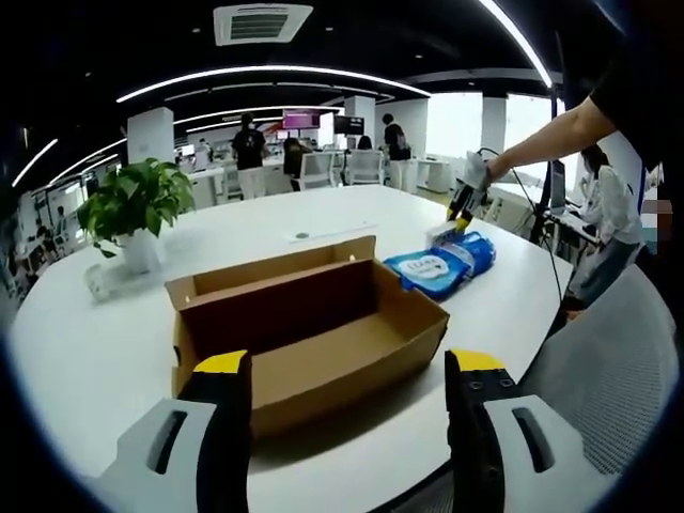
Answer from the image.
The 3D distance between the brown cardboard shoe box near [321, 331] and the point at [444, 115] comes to 616.2 centimeters.
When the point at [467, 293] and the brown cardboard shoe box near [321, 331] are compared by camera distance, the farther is the point at [467, 293].
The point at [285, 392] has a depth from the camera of 22.5 centimeters.
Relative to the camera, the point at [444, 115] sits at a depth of 463.3 centimeters.
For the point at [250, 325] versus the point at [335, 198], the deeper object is the point at [335, 198].
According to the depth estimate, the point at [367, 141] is 332.0 centimeters from the camera.
